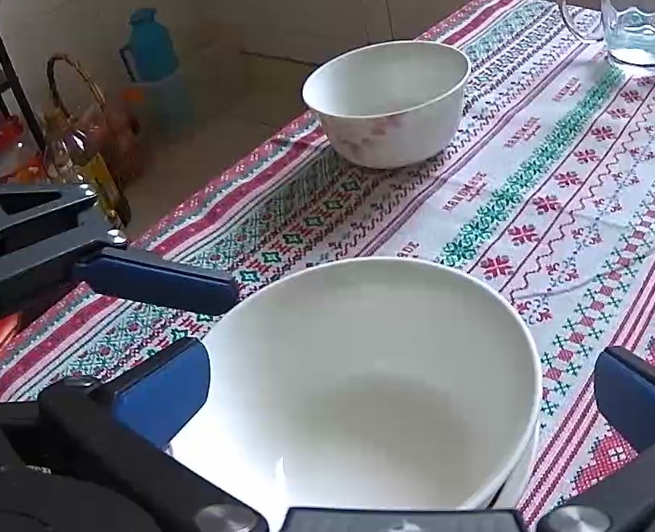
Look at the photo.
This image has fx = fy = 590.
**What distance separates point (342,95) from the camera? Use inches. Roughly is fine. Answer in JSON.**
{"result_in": 16}

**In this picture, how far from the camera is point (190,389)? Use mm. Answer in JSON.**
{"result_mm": 125}

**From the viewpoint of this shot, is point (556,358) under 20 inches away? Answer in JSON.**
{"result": true}

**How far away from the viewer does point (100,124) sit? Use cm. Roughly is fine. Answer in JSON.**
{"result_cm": 144}

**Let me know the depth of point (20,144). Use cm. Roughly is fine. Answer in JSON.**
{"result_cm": 133}

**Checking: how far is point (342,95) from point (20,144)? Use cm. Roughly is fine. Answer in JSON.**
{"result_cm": 123}

